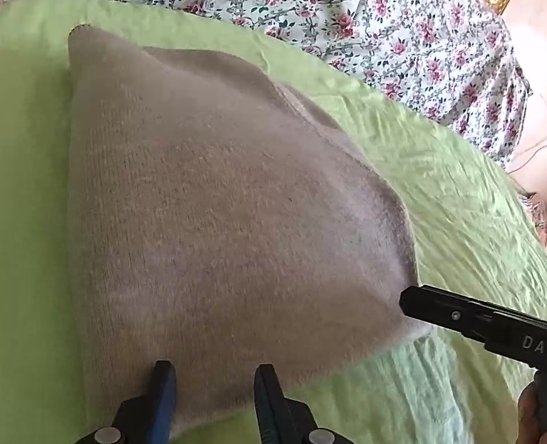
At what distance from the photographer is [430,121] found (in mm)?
710

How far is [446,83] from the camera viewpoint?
70.7 cm

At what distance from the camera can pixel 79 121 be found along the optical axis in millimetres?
153

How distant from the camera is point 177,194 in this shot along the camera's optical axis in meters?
0.143

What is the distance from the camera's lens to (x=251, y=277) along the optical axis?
14.1 cm

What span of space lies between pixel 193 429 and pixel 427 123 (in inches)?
29.42

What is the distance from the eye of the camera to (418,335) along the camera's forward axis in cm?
20.0

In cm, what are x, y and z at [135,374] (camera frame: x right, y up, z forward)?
(-4.3, -4.8, 9.4)

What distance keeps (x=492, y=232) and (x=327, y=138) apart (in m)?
0.399

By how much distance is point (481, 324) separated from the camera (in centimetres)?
15.1

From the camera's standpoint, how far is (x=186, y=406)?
10.0cm

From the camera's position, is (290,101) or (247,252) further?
(290,101)

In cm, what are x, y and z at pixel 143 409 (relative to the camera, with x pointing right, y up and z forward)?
(-3.4, -4.9, 7.5)

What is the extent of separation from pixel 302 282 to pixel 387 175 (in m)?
0.339

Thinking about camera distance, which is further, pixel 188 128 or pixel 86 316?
pixel 188 128

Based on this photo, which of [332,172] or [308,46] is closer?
[332,172]

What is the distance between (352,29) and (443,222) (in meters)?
0.383

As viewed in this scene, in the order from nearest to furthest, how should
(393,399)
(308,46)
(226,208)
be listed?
(226,208) → (393,399) → (308,46)

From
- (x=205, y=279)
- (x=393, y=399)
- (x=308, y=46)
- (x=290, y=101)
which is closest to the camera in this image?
(x=205, y=279)

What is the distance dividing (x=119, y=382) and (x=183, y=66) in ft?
0.856

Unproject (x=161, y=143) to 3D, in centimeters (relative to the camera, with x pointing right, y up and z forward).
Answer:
(-5.2, 4.0, 15.6)

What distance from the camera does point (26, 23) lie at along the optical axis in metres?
0.284

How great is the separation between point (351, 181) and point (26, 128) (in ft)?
0.764
